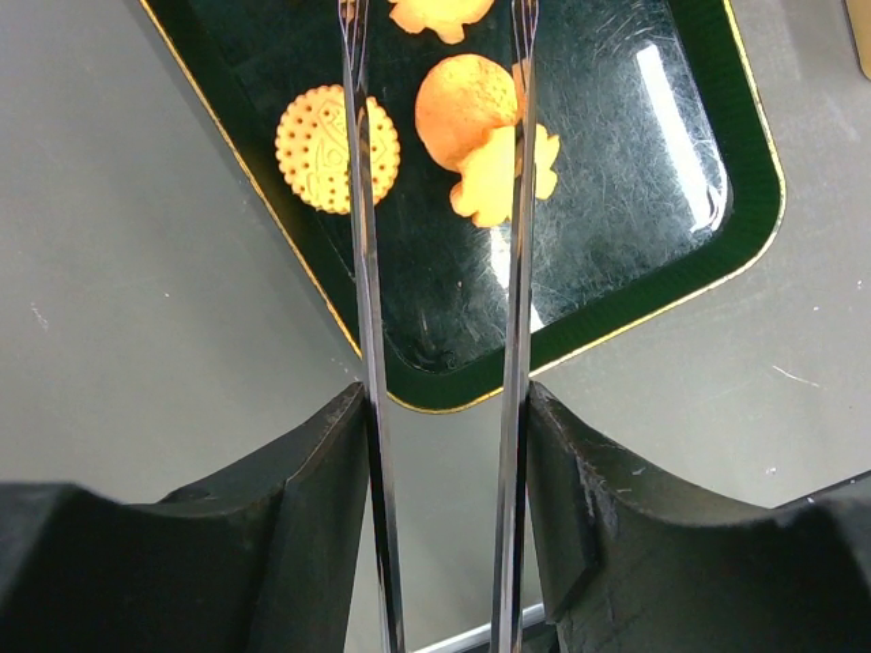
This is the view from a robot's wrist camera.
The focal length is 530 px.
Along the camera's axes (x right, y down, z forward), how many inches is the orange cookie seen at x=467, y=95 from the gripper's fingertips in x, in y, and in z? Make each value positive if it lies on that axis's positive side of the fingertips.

(0.3, -4.2, 2.0)

